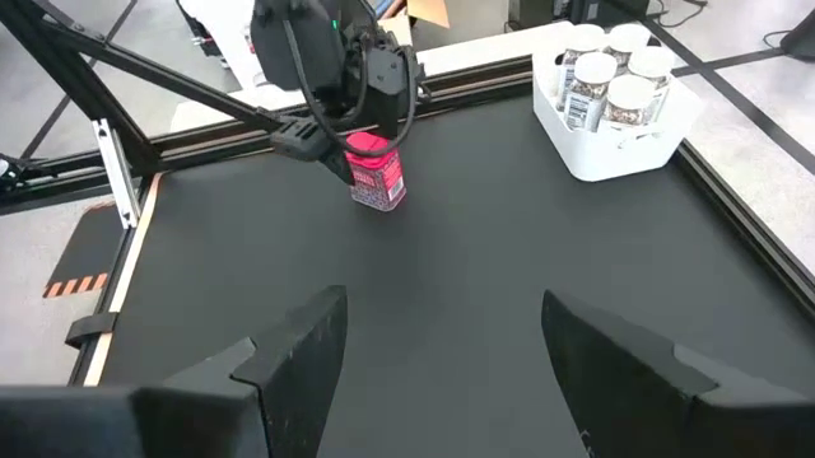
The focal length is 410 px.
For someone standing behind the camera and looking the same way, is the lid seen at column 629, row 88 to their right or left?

Right.

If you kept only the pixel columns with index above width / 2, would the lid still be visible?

Yes.

